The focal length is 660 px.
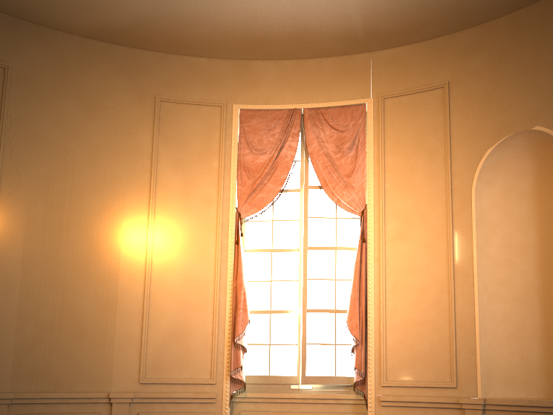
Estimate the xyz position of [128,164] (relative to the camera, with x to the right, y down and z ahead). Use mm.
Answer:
(-1424, -408, 6525)

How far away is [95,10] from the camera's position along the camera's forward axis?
617 centimetres

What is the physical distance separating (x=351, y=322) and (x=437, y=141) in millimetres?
1863

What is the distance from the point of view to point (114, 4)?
19.9 ft

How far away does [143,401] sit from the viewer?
602 cm

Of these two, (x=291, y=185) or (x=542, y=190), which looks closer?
(x=542, y=190)

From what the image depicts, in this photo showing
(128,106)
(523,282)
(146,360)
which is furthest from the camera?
(128,106)

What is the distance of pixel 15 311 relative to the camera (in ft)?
19.0

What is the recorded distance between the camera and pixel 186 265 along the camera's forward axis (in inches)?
252

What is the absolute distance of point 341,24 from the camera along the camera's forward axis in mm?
6222

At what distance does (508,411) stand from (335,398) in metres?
1.65

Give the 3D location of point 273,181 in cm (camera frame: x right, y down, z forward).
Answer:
(-3, -25, 660)

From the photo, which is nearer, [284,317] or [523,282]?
[523,282]

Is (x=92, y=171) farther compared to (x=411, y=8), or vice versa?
(x=92, y=171)

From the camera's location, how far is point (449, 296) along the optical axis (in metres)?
5.73

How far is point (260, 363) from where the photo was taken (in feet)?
21.1

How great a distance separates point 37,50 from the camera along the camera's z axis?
21.0 feet

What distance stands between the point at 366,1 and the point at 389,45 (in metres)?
0.84

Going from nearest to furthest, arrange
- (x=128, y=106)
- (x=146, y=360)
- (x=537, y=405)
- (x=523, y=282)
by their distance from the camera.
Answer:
(x=537, y=405) → (x=523, y=282) → (x=146, y=360) → (x=128, y=106)

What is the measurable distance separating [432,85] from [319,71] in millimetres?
1204

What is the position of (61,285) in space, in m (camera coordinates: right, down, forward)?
(-1.94, 0.71, 6.04)

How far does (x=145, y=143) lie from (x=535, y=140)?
366 cm

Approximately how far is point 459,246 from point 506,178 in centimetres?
78
